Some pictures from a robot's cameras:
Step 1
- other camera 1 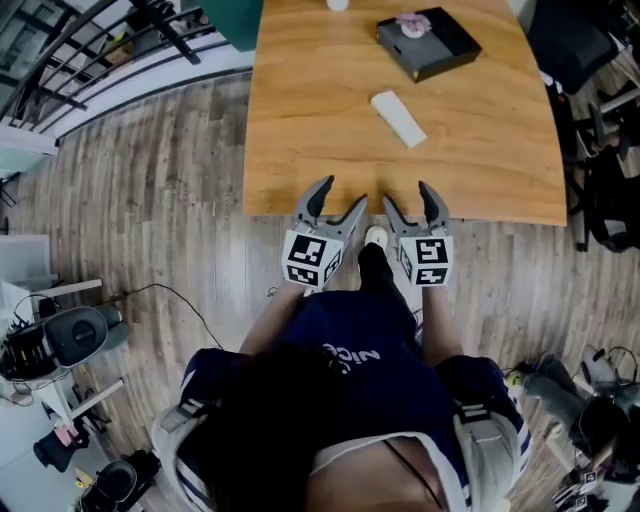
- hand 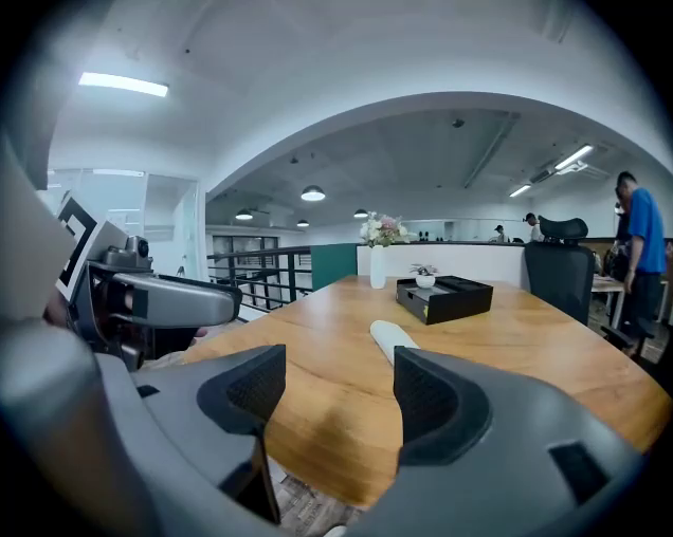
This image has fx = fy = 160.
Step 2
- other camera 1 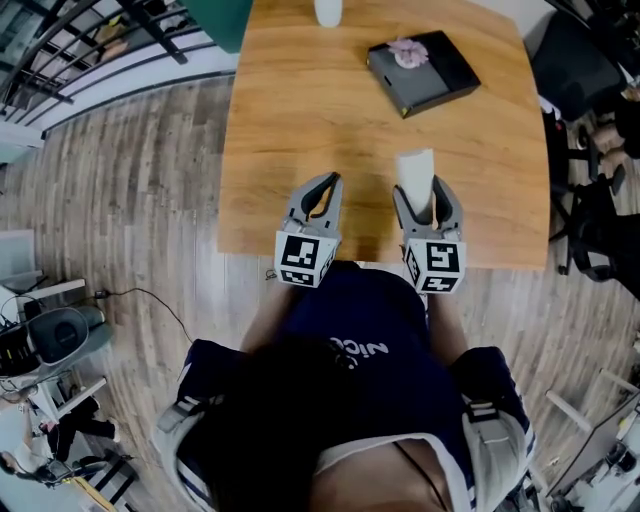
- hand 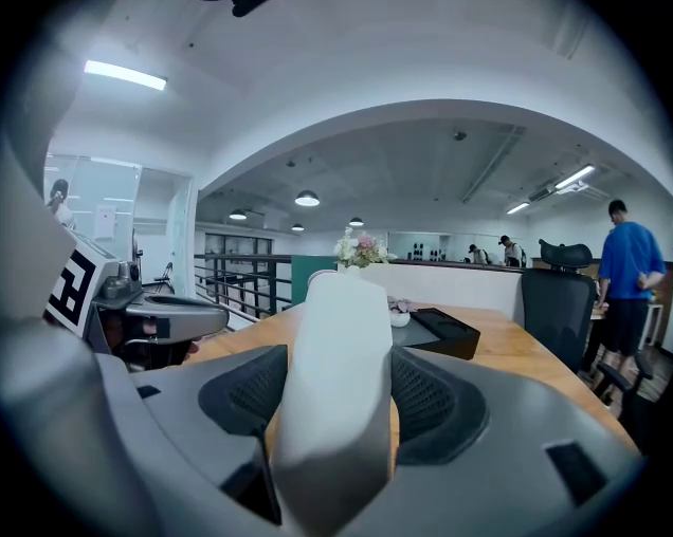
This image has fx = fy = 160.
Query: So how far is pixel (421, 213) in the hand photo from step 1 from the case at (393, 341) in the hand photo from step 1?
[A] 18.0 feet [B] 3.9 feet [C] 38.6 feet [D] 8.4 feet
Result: [A] 18.0 feet
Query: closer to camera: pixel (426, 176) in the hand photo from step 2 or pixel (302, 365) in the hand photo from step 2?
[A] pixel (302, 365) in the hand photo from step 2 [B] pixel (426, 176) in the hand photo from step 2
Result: [A] pixel (302, 365) in the hand photo from step 2
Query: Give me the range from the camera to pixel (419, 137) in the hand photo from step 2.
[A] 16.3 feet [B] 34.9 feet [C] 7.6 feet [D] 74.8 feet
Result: [C] 7.6 feet
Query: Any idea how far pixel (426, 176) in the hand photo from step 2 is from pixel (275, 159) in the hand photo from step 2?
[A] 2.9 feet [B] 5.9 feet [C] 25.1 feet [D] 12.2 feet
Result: [D] 12.2 feet
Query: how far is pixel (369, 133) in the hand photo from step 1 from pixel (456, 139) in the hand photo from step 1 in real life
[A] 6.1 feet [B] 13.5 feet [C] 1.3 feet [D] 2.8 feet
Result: [A] 6.1 feet
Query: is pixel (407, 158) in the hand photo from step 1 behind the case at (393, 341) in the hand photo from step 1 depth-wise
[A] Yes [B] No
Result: [A] Yes
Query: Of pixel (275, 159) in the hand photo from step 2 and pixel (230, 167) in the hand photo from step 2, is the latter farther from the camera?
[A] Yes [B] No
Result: [B] No
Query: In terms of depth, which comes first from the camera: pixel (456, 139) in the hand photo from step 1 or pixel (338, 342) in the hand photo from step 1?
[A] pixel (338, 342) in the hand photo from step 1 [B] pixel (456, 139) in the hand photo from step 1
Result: [A] pixel (338, 342) in the hand photo from step 1
